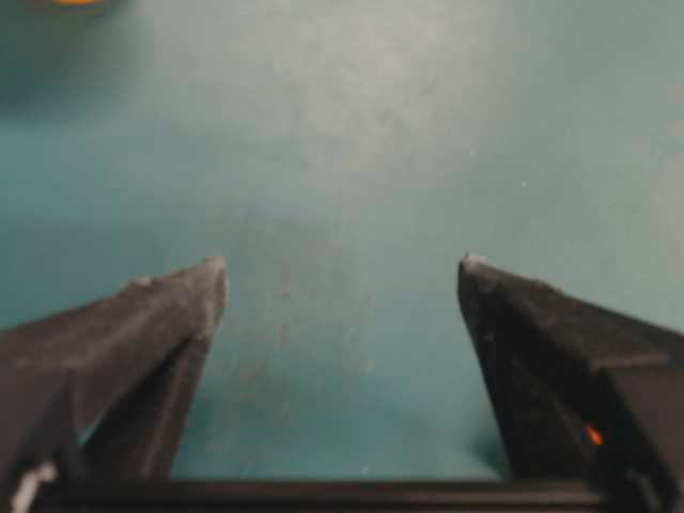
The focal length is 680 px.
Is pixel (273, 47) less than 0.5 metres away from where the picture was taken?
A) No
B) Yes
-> B
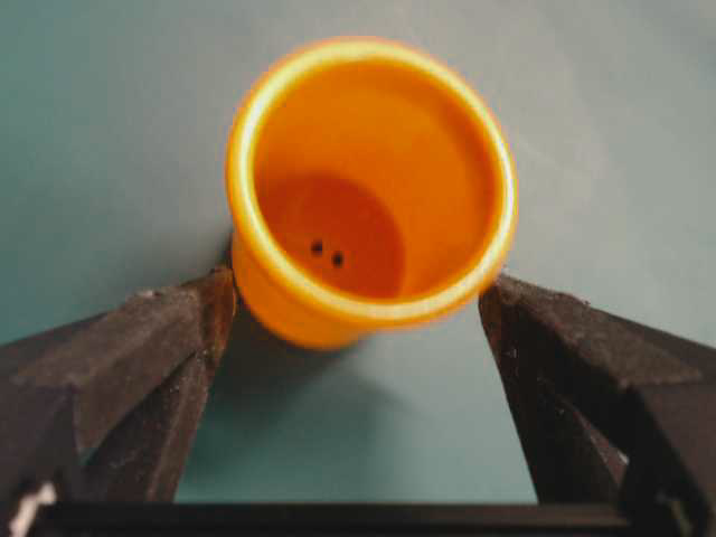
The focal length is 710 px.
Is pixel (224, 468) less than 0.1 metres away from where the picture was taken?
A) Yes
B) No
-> B
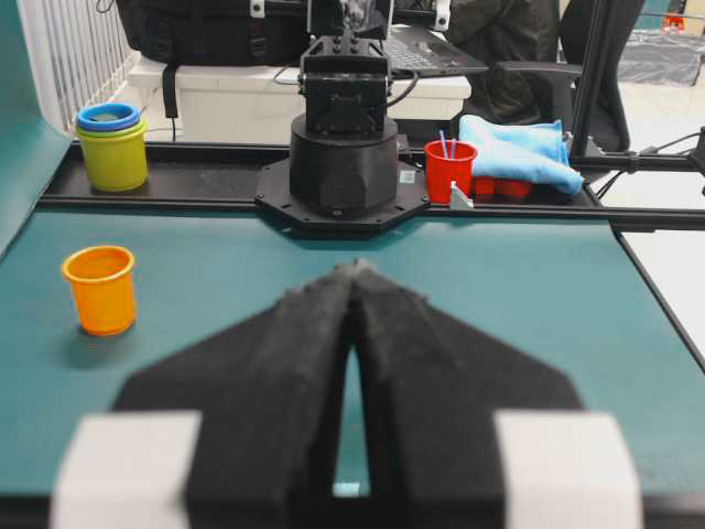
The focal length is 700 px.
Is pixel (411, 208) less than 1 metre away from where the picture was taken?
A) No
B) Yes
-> B
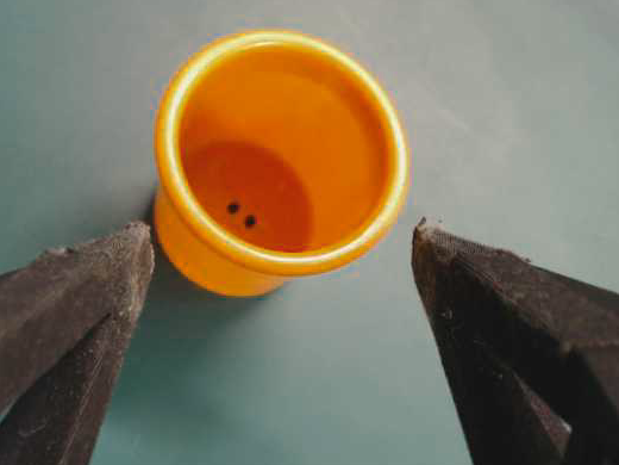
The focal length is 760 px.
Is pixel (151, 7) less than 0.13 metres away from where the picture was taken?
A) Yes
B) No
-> B
